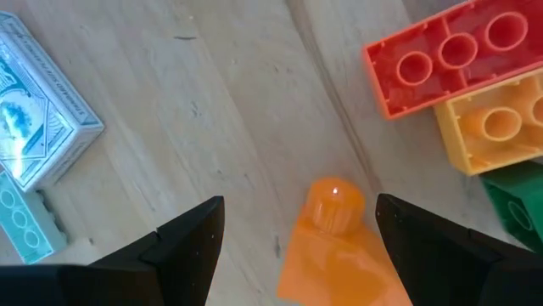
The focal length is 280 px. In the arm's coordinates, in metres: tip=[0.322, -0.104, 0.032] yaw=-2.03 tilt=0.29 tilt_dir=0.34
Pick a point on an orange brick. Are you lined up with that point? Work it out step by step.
Orange brick: pixel (335, 242)
Where the gripper would land: (308, 180)
Error right in the image ≈ 0.014 m
Error up in the image ≈ -0.020 m
Image right, in the arm's axes = (cos(yaw), sin(yaw)) = (cos(-2.03), sin(-2.03)) = (-0.443, -0.896)
Image up, in the arm's axes = (-sin(yaw), cos(yaw)) = (0.896, -0.443)
Move = error right × image right + error up × image up = 0.014 × (-0.443, -0.896) + (-0.020) × (0.896, -0.443) = (-0.024, -0.004) m
Goal = tip + move = (0.322, -0.104) + (-0.024, -0.004) = (0.298, -0.108) m
Length of the move = √((-0.024)² + (-0.004)²) = 0.024 m
Lined up (within 0.02 m)? 0.024 ≥ 0.02, so no
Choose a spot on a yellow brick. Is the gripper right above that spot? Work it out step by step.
Yellow brick: pixel (496, 127)
Where the gripper would land: (308, 180)
Error right in the image ≈ 0.075 m
Error up in the image ≈ 0.029 m
Image right, in the arm's axes = (cos(yaw), sin(yaw)) = (cos(-2.03), sin(-2.03)) = (-0.443, -0.896)
Image up, in the arm's axes = (-sin(yaw), cos(yaw)) = (0.896, -0.443)
Move = error right × image right + error up × image up = 0.075 × (-0.443, -0.896) + 0.029 × (0.896, -0.443) = (-0.007, -0.080) m
Goal = tip + move = (0.322, -0.104) + (-0.007, -0.080) = (0.315, -0.184) m
Length of the move = √((-0.007)² + (-0.080)²) = 0.080 m
Lined up (within 0.02 m)? 0.080 ≥ 0.02, so no
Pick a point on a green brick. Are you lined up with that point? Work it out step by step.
Green brick: pixel (517, 204)
Where the gripper would land: (308, 180)
Error right in the image ≈ 0.085 m
Error up in the image ≈ -0.001 m
Image right, in the arm's axes = (cos(yaw), sin(yaw)) = (cos(-2.03), sin(-2.03)) = (-0.443, -0.896)
Image up, in the arm's axes = (-sin(yaw), cos(yaw)) = (0.896, -0.443)
Move = error right × image right + error up × image up = 0.085 × (-0.443, -0.896) + (-0.001) × (0.896, -0.443) = (-0.039, -0.076) m
Goal = tip + move = (0.322, -0.104) + (-0.039, -0.076) = (0.283, -0.180) m
Length of the move = √((-0.039)² + (-0.076)²) = 0.085 m
Lined up (within 0.02 m)? 0.085 ≥ 0.02, so no
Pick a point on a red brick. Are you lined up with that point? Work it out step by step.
Red brick: pixel (450, 55)
Where the gripper would land: (308, 180)
Error right in the image ≈ 0.056 m
Error up in the image ≈ 0.057 m
Image right, in the arm's axes = (cos(yaw), sin(yaw)) = (cos(-2.03), sin(-2.03)) = (-0.443, -0.896)
Image up, in the arm's axes = (-sin(yaw), cos(yaw)) = (0.896, -0.443)
Move = error right × image right + error up × image up = 0.056 × (-0.443, -0.896) + 0.057 × (0.896, -0.443) = (0.026, -0.075) m
Goal = tip + move = (0.322, -0.104) + (0.026, -0.075) = (0.348, -0.179) m
Length of the move = √(0.026² + (-0.075)²) = 0.079 m
Lined up (within 0.02 m)? 0.079 ≥ 0.02, so no
